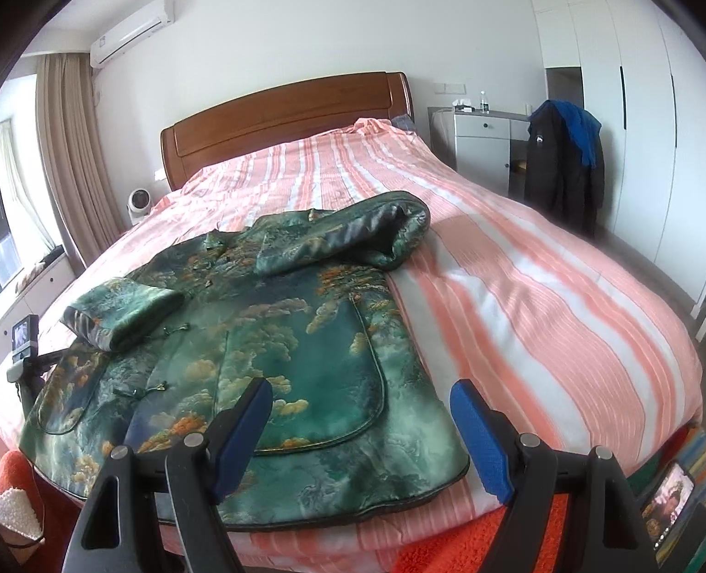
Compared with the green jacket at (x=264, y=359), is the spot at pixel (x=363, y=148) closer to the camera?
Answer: No.
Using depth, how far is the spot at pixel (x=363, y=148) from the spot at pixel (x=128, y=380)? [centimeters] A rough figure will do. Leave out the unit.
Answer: 164
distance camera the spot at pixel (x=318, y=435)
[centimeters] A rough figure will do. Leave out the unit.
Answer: 18
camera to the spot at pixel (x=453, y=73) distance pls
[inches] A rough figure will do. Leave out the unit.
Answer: 68
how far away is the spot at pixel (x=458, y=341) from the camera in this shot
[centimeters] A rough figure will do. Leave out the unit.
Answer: 27
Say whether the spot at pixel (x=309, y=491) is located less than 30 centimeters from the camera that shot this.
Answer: Yes.
